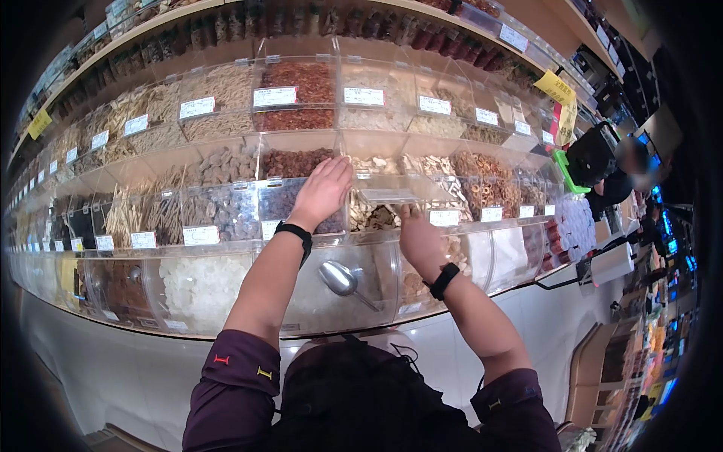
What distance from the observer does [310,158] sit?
57.0 centimetres

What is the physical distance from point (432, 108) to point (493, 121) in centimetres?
22.1

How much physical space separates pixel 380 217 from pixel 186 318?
0.702 m

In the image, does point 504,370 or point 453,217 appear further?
point 453,217

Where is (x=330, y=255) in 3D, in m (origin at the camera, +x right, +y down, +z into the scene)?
(-0.101, 0.123, 0.824)

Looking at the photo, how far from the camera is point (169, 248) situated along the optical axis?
46.6 cm

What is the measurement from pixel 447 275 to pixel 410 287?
474mm

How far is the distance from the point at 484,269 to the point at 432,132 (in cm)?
59.9

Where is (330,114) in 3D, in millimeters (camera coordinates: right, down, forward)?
(-67, -248, 499)

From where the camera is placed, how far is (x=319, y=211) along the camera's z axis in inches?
17.24

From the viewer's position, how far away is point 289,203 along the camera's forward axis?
52.2 cm

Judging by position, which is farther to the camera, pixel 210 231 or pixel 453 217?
pixel 453 217

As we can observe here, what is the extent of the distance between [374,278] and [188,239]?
636mm

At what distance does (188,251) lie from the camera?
48.1 centimetres

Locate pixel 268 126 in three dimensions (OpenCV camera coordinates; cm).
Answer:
(-21.6, -22.6, 49.1)

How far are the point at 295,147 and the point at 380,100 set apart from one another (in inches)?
9.85

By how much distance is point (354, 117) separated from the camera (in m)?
0.522

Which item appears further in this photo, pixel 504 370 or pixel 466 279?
pixel 466 279

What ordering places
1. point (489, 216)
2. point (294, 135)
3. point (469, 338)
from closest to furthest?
point (469, 338)
point (294, 135)
point (489, 216)

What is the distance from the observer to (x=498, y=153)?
782 mm

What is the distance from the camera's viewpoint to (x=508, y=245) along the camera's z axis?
39.14 inches

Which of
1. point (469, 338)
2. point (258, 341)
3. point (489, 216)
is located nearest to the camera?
point (258, 341)

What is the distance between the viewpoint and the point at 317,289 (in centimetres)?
75.2
